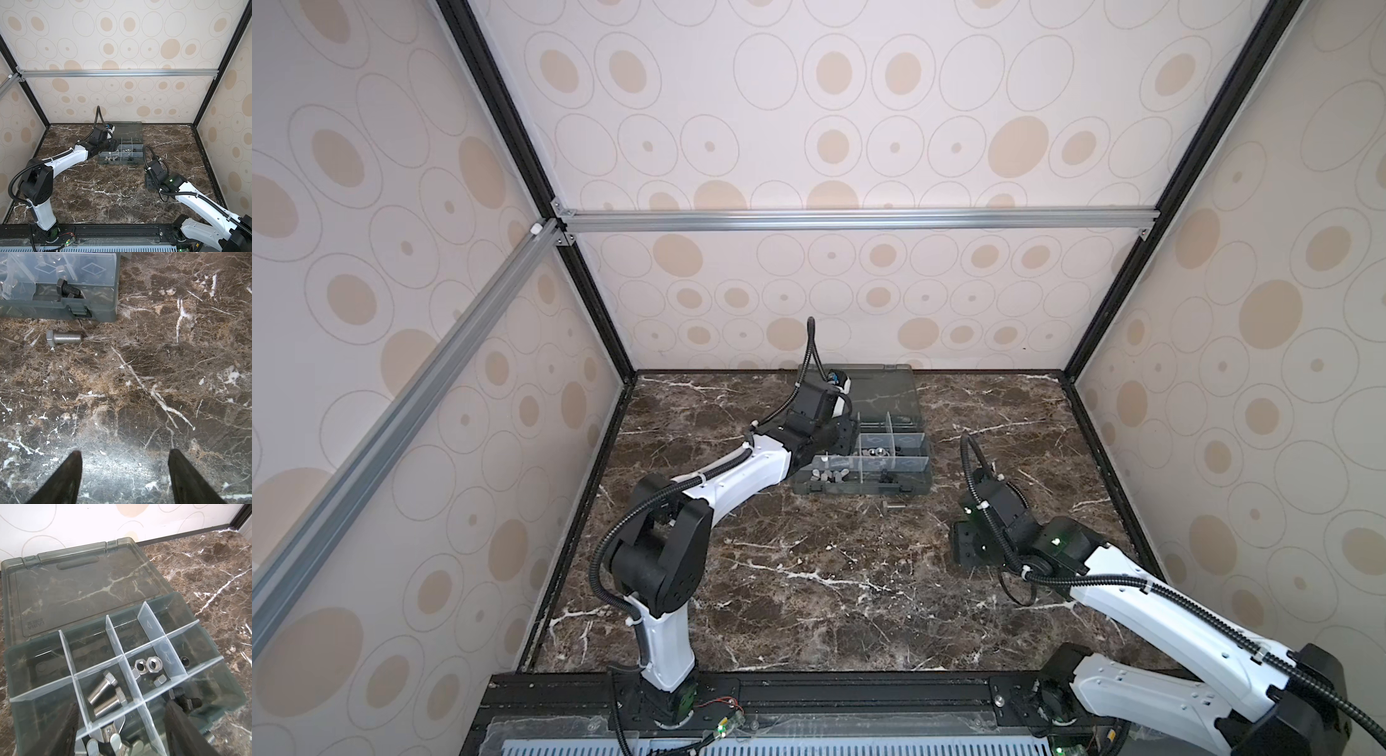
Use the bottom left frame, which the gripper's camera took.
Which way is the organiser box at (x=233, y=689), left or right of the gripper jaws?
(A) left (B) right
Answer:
(B) right
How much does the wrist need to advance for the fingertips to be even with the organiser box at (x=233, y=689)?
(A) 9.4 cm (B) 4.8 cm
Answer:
(A) 9.4 cm
